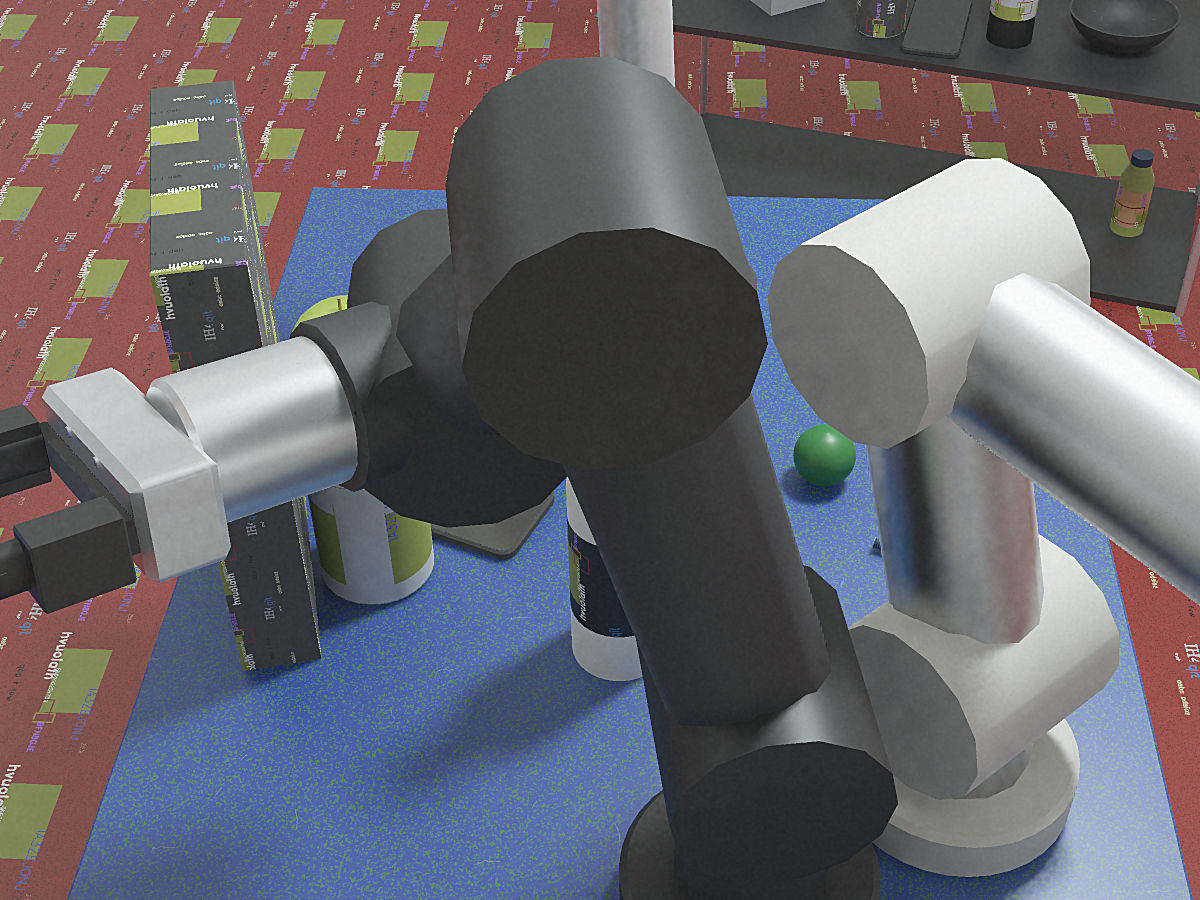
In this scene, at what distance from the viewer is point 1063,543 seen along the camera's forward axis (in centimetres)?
111.5

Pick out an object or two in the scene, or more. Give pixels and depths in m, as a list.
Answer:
- box (220, 323): 0.868 m

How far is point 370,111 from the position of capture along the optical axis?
2742 mm

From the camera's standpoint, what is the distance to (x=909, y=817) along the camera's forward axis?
911 millimetres

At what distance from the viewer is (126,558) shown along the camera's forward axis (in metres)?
0.67

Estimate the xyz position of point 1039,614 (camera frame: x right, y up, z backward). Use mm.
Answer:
(226, -85, -863)

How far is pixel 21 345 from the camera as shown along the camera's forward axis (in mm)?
2290

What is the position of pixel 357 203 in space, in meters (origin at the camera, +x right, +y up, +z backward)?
(-0.207, 0.210, -1.432)

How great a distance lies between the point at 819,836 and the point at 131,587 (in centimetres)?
133.3

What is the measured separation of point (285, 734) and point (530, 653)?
0.16 m

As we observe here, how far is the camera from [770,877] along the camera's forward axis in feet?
2.62

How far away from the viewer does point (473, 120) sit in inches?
24.87

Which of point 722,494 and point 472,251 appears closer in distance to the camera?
point 472,251

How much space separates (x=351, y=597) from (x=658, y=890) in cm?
30.5

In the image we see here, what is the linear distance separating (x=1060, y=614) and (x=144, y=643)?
4.151ft

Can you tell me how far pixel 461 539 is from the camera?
3.658 feet

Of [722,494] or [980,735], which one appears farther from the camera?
[980,735]

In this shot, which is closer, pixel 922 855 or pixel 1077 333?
pixel 1077 333
